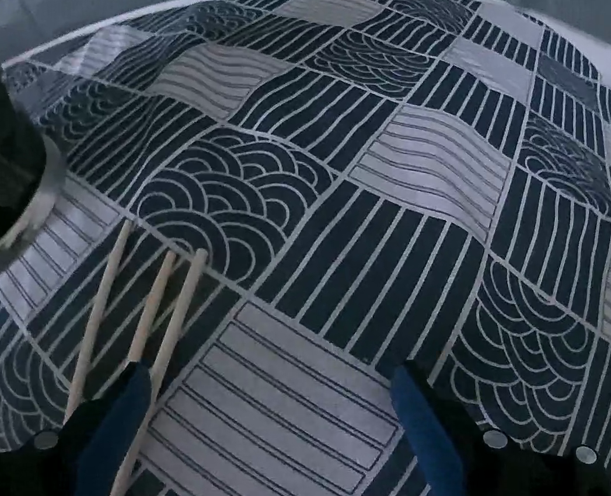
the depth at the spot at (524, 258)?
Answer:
Approximately 148 millimetres.
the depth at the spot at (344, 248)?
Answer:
Approximately 147 millimetres.
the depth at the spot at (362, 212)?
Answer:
Approximately 157 millimetres.
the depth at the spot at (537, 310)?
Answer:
Approximately 135 millimetres.
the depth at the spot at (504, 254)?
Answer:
Approximately 149 millimetres.
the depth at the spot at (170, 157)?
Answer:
Approximately 173 millimetres.
